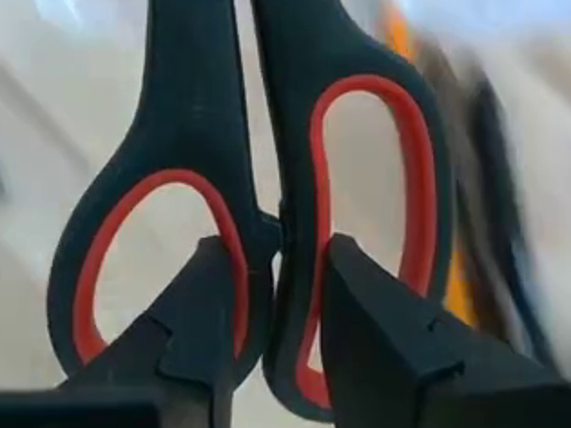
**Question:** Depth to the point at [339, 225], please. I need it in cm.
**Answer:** 21.4 centimetres.

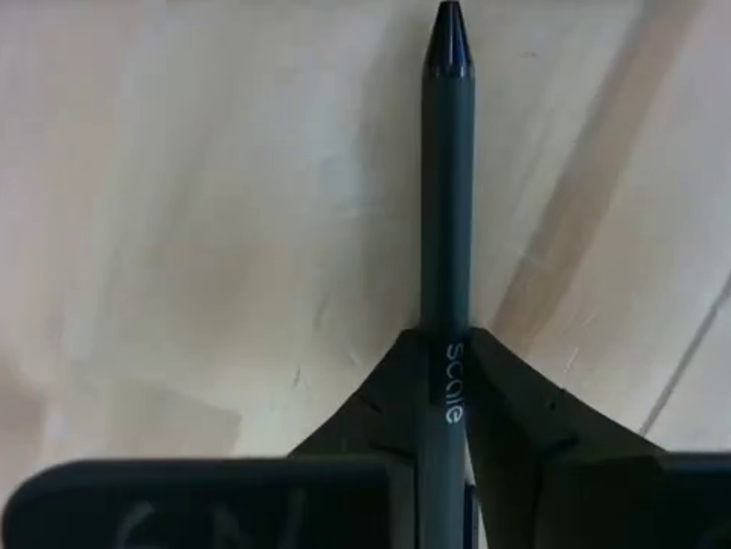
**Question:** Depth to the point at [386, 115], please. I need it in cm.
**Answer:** 7.9 centimetres.

